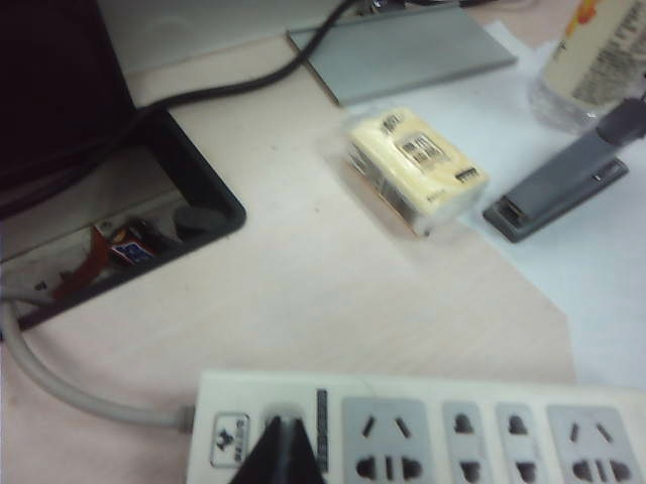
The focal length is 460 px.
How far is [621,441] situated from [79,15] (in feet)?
1.10

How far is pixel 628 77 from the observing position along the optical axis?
32.0 cm

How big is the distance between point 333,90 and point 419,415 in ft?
0.79

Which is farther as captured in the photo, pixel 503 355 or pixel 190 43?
pixel 190 43

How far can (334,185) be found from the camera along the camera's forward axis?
292 millimetres

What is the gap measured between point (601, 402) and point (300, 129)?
0.765ft

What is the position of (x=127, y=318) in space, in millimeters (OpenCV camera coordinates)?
(-98, 36, 222)

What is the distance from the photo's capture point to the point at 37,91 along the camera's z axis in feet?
0.81

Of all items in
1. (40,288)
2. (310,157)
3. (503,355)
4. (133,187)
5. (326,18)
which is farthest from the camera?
(326,18)

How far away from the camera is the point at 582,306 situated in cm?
27.0

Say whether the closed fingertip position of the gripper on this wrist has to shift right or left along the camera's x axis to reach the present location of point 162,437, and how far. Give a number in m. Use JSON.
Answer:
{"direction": "left", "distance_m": 0.063}

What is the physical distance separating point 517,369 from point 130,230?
0.717 ft

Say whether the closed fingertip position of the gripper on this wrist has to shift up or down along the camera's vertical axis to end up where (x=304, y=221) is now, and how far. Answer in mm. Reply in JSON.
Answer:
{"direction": "up", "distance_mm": 51}

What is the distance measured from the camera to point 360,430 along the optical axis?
0.578 ft

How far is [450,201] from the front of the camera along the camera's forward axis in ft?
0.87

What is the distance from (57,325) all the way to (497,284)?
0.23 metres

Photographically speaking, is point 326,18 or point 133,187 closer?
point 133,187

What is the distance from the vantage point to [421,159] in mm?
274

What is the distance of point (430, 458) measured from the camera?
0.574ft

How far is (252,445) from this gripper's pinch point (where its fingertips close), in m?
0.08

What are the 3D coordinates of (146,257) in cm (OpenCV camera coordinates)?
(-9.8, 0.8, 24.5)

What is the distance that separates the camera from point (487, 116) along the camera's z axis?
0.36m

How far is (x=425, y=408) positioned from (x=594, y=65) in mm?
276

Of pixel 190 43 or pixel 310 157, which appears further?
pixel 190 43

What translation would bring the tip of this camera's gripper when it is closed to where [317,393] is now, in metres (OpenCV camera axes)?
(0.004, 0.022, 0.086)

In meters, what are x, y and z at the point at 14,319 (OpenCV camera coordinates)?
(-0.144, 0.035, 0.209)

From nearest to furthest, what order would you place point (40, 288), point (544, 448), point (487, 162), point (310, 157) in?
point (544, 448) → point (40, 288) → point (310, 157) → point (487, 162)
